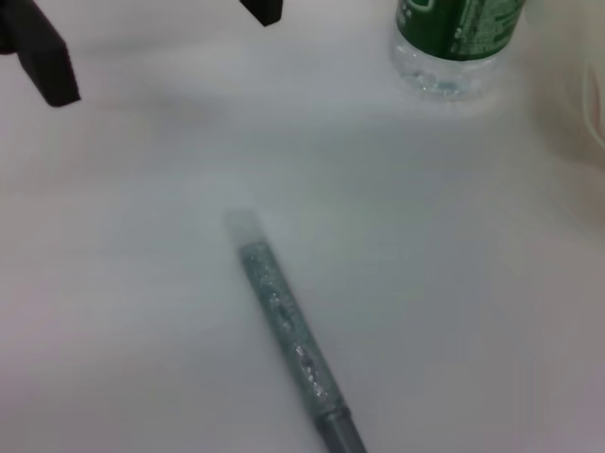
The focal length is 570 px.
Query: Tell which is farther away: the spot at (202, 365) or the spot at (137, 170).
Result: The spot at (137, 170).
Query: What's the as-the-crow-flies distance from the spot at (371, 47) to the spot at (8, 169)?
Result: Around 19.7 cm.
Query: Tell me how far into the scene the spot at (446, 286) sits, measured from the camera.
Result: Around 24.5 cm.
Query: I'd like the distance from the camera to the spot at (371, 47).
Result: Around 32.0 cm.
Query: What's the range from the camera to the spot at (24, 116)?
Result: Around 29.0 cm.
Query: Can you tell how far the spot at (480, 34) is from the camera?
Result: Around 26.3 cm.
